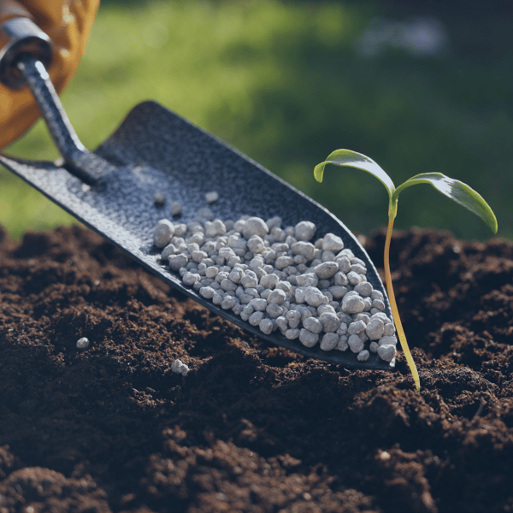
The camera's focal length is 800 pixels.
(1) Depth of point [272, 321] from the viewer?
[1] 17.1 cm [2] 11.3 cm [3] 25.9 cm [4] 39.1 cm
Solution: 3
(2) The plant stem at [394, 304] is how far from the camera?
[1] 25.1 cm [2] 17.0 cm [3] 36.9 cm
Solution: 1
(3) Camera distance of point [7, 97]?
[1] 31.5 cm [2] 21.1 cm
Solution: 1
(4) Tell me how far into the scene point [152, 238] sits, measured from the camera.
[1] 29.3 cm [2] 13.6 cm [3] 63.1 cm [4] 6.3 cm
Solution: 1
(5) Tell me the distance from the viewpoint to point [224, 392].
[1] 25.5 cm [2] 15.7 cm [3] 41.3 cm
Solution: 1
(6) What's the straight distance from the plant stem at [394, 304] over to point [224, 392]?
[1] 15.5 cm [2] 9.7 cm [3] 6.1 cm
Solution: 3
